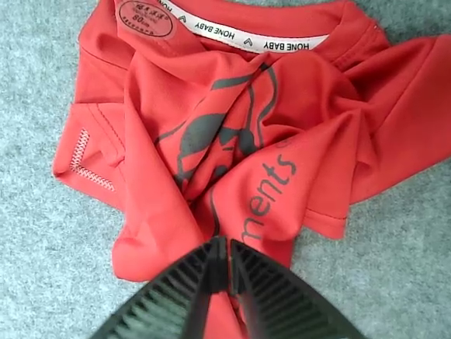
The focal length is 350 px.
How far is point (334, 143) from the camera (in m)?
0.17
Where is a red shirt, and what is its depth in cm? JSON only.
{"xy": [207, 128], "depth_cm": 18.9}
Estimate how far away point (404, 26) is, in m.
0.19
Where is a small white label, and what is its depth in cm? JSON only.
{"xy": [256, 43], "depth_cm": 20.2}
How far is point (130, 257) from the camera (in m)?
0.21
